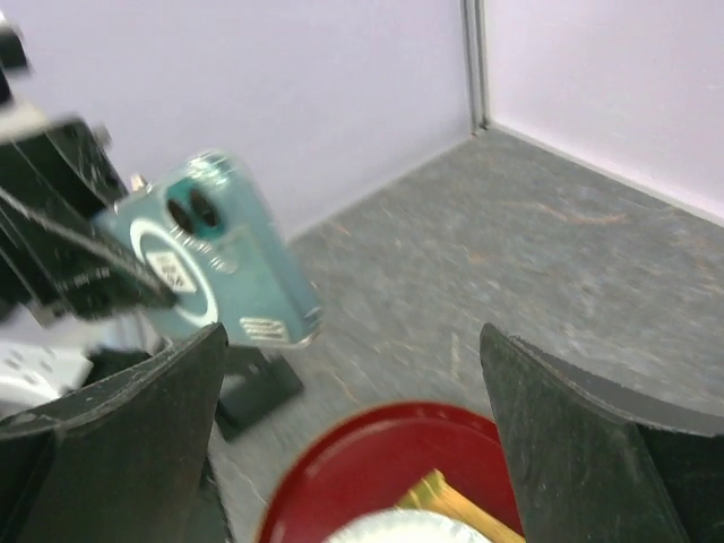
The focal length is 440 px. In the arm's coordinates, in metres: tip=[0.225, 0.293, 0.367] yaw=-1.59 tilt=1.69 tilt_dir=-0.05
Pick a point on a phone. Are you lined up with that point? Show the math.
Phone: pixel (199, 225)
Where the gripper would land if lowered straight down: below the image
Error right in the image ≈ -0.045 m
Error up in the image ≈ 0.027 m
Image right, in the arm's axes = (cos(yaw), sin(yaw)) = (cos(-1.59), sin(-1.59)) = (-0.019, -1.000)
Image up, in the arm's axes = (-sin(yaw), cos(yaw)) = (1.000, -0.019)
Move = error right · image right + error up · image up = -0.045 · (-0.019, -1.000) + 0.027 · (1.000, -0.019) = (0.028, 0.044) m
New position = tip + move = (0.225, 0.293) + (0.028, 0.044) = (0.253, 0.337) m
Length of the move = √(0.028² + 0.044²) = 0.052 m
Lined up (within 0.02 m)? 0.052 ≥ 0.02, so no
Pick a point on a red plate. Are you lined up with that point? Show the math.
Red plate: pixel (365, 463)
Where the gripper would land if lowered straight down: below the image
Error right in the image ≈ -0.077 m
Error up in the image ≈ 0.115 m
Image right, in the arm's axes = (cos(yaw), sin(yaw)) = (cos(-1.59), sin(-1.59)) = (-0.019, -1.000)
Image up, in the arm's axes = (-sin(yaw), cos(yaw)) = (1.000, -0.019)
Move = error right · image right + error up · image up = -0.077 · (-0.019, -1.000) + 0.115 · (1.000, -0.019) = (0.116, 0.075) m
New position = tip + move = (0.225, 0.293) + (0.116, 0.075) = (0.341, 0.368) m
Length of the move = √(0.116² + 0.075²) = 0.138 m
Lined up (within 0.02 m)? 0.138 ≥ 0.02, so no
